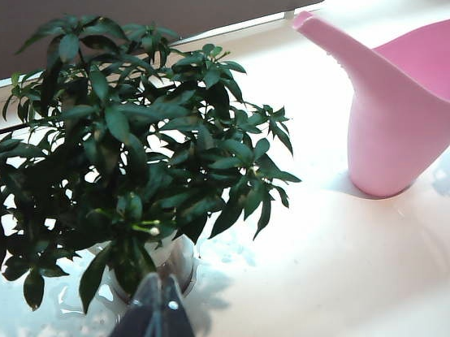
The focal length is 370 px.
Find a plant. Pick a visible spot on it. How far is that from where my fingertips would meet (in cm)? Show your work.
Where the fingertips would meet: at (160, 290), depth ≈ 9.5 cm
Plant: at (120, 180), depth ≈ 18.6 cm
Forward = object depth − fingertip depth = 18.6 − 9.5 = 9.1 cm
Right of the fingertips ≈ -2.9 cm
Down from the fingertips ≈ -1.9 cm
Straight-line distance = √(forward² + right² + down²) = √(9.1² + (-2.9)² + (-1.9)²) = 9.7 cm
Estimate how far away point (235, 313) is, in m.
0.41
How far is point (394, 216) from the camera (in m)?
0.49
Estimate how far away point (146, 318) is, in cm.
8.4
